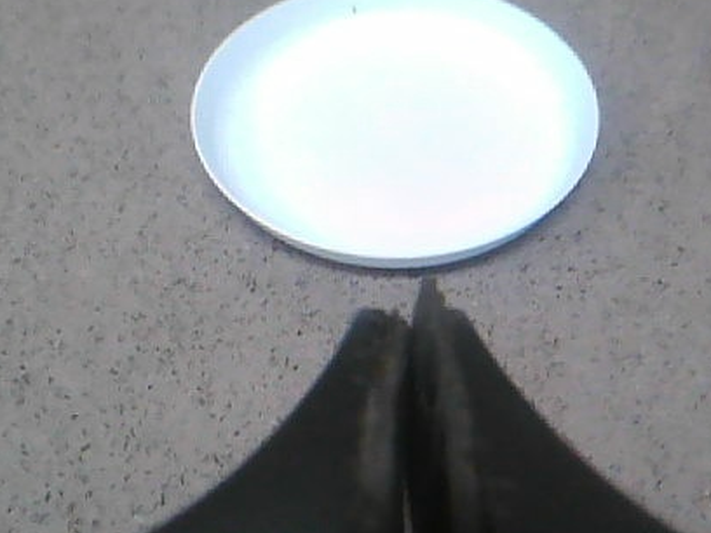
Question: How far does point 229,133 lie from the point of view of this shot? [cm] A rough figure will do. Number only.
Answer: 39

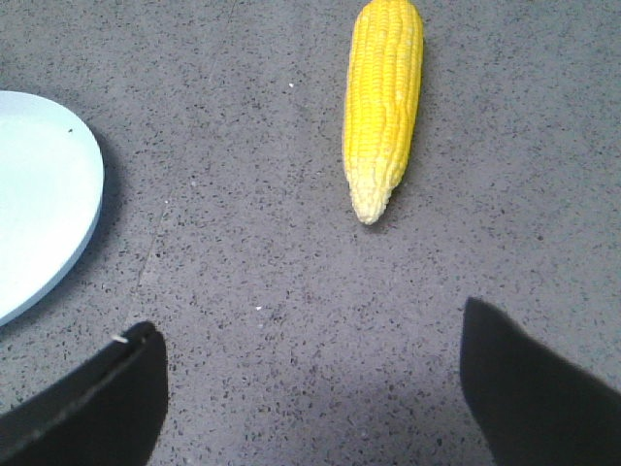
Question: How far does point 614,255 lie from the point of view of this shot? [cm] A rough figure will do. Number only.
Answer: 29

